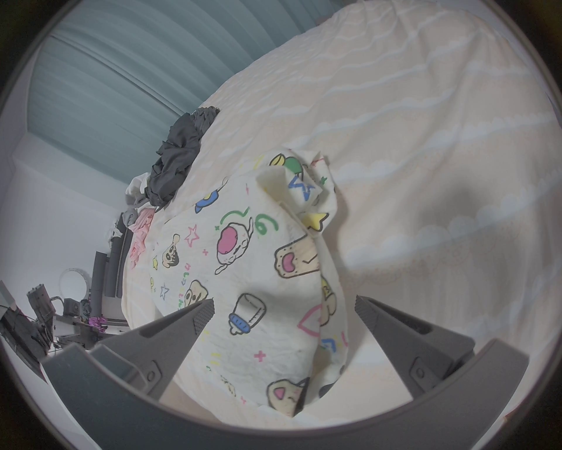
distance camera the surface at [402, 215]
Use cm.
10 centimeters from the camera.

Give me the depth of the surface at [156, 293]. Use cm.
Roughly 18 centimeters.

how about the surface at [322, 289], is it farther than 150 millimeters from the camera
Nope

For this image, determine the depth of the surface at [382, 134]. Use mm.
The camera is 116 millimeters from the surface at [382, 134].

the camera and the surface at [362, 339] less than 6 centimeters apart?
Nope

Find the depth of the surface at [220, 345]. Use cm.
Around 9 centimeters.

